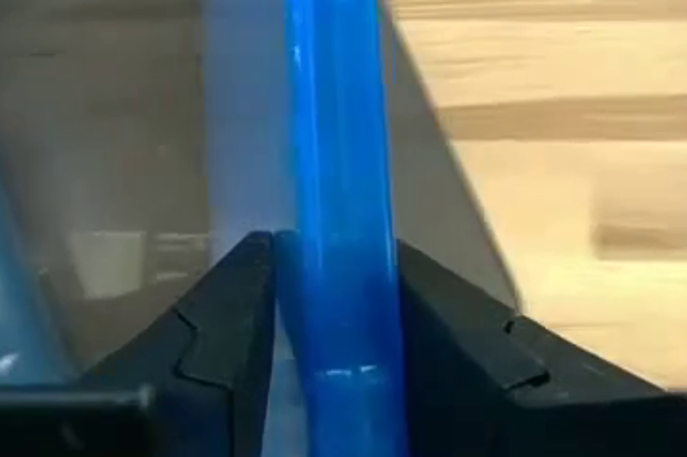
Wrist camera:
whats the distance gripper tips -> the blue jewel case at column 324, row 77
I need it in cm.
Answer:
3.8
